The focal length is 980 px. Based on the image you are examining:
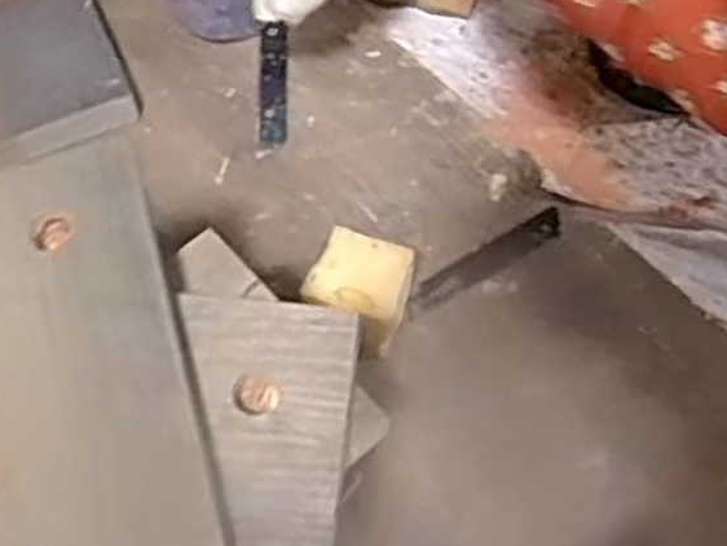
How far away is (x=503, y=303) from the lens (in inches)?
20.32

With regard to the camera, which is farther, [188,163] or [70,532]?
[188,163]

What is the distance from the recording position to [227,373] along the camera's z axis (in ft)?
1.002

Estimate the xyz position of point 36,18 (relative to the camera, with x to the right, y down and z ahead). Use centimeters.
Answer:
(-19.1, -14.9, 57.1)

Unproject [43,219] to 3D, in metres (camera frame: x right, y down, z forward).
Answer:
(-0.105, -0.018, 0.318)

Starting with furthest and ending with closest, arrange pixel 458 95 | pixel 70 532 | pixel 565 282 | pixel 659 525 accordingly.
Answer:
1. pixel 458 95
2. pixel 565 282
3. pixel 659 525
4. pixel 70 532

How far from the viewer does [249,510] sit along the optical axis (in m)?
0.285

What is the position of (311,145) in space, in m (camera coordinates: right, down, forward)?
(-0.030, -0.072, 0.559)

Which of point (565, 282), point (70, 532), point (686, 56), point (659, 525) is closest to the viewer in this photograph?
point (70, 532)

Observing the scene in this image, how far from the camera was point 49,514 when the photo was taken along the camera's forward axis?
27.1 cm

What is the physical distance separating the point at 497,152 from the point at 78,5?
0.260 m

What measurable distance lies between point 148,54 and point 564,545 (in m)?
0.369

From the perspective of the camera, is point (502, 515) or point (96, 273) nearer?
point (96, 273)

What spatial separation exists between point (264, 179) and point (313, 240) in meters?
0.050

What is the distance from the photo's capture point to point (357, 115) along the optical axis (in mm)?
572

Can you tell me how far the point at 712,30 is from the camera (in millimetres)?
338

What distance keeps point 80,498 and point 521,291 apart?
11.77 inches

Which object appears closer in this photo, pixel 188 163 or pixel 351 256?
pixel 351 256

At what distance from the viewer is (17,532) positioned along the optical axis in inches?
10.60

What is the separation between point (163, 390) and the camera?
28.8 cm

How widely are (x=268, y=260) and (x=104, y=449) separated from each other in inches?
10.04

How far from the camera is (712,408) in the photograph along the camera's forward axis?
0.485 m

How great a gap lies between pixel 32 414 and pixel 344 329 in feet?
0.322
